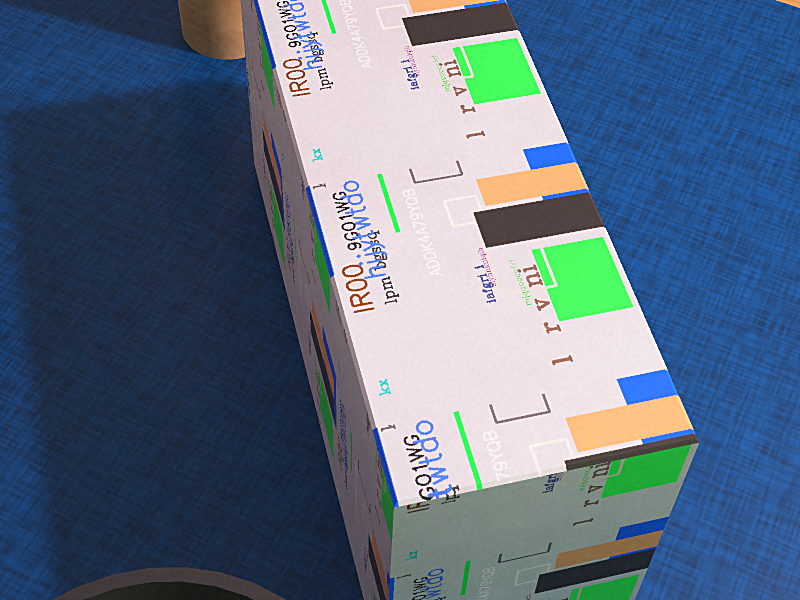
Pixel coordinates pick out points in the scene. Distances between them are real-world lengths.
dist the point at (335,323) to the point at (404,414)? Tell me briefly. Answer: Looks like 3.6 cm.
In this picture, how far from the camera is the point at (599,532)? Tell me briefly. Answer: Roughly 30.0 cm from the viewpoint.
The point at (57,77) and the point at (335,323): which one is nearer to the camera? Answer in a sentence. Answer: It looks like the point at (335,323) is nearer.
